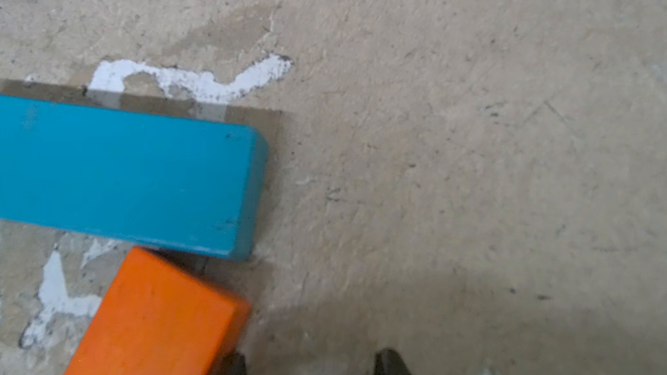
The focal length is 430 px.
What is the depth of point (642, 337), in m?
0.10
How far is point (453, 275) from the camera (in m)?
0.10
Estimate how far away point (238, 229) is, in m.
0.10
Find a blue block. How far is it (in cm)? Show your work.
Location: (156, 181)
Edges: (75, 230), (94, 107)
Span in the image = √((94 − 75)² + (230 − 107)²) = 124 px
Actual span ≈ 2.9 cm
Depth = focal length × actual span ÷ span in the image = 430 × 2.9 ÷ 124 = 10.1 cm
